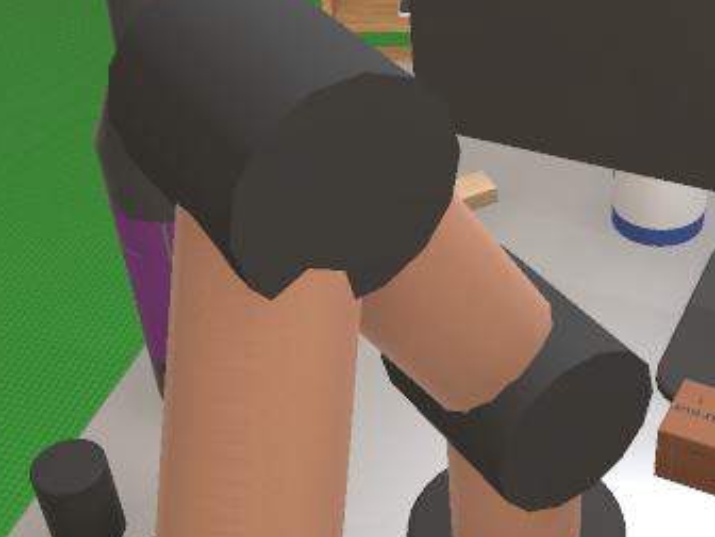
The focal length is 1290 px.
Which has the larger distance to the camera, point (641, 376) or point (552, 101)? point (552, 101)
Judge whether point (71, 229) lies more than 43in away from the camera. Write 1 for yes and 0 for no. 1
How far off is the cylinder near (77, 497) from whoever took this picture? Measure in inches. 27.4in
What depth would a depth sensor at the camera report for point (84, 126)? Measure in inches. 108.6in
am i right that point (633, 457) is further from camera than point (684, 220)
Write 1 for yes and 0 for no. 0
